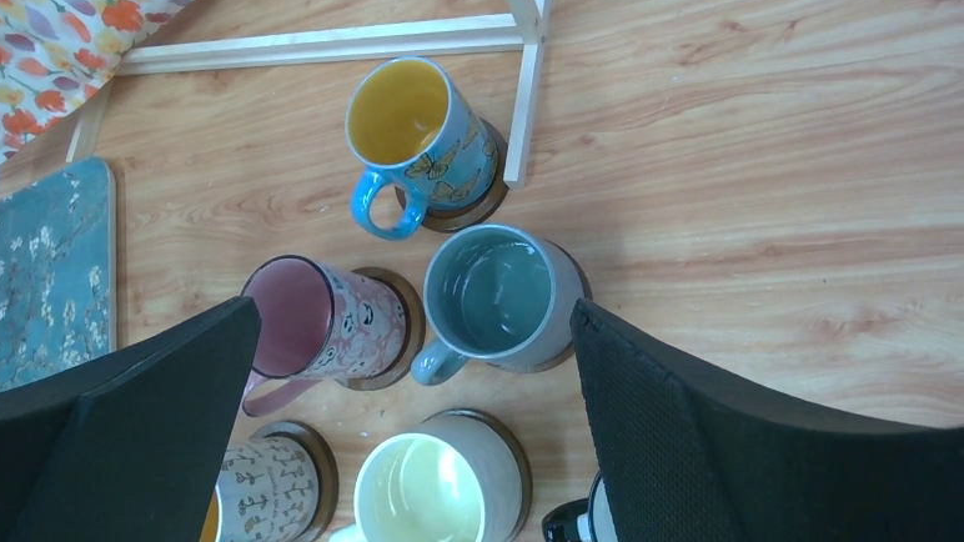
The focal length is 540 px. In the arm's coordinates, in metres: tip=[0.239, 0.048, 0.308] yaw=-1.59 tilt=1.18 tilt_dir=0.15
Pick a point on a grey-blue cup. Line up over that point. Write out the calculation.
Grey-blue cup: pixel (502, 282)
Going straight down, the gripper lands at: (575, 363)
Gap right in the picture ≈ -0.051 m
Gap up in the picture ≈ 0.064 m
Picture right, in the arm's axes = (cos(yaw), sin(yaw)) = (cos(-1.59), sin(-1.59)) = (-0.019, -1.000)
Picture up, in the arm's axes = (-sin(yaw), cos(yaw)) = (1.000, -0.019)
Move = gap right × picture right + gap up × picture up = -0.051 × (-0.019, -1.000) + 0.064 × (1.000, -0.019) = (0.065, 0.050) m
Target = tip + move = (0.239, 0.048) + (0.065, 0.050) = (0.304, 0.098) m
Length of the move = √(0.065² + 0.050²) = 0.082 m
Already lined up (within 0.02 m)? 0.082 ≥ 0.02, so no
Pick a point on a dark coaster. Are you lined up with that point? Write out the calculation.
Dark coaster: pixel (292, 430)
Going straight down, the gripper lands at: (575, 363)
Gap right in the picture ≈ -0.255 m
Gap up in the picture ≈ -0.054 m
Picture right, in the arm's axes = (cos(yaw), sin(yaw)) = (cos(-1.59), sin(-1.59)) = (-0.019, -1.000)
Picture up, in the arm's axes = (-sin(yaw), cos(yaw)) = (1.000, -0.019)
Move = gap right × picture right + gap up × picture up = -0.255 × (-0.019, -1.000) + (-0.054) × (1.000, -0.019) = (-0.049, 0.256) m
Target = tip + move = (0.239, 0.048) + (-0.049, 0.256) = (0.190, 0.304) m
Length of the move = √((-0.049)² + 0.256²) = 0.261 m
Lined up (within 0.02 m)? 0.261 ≥ 0.02, so no
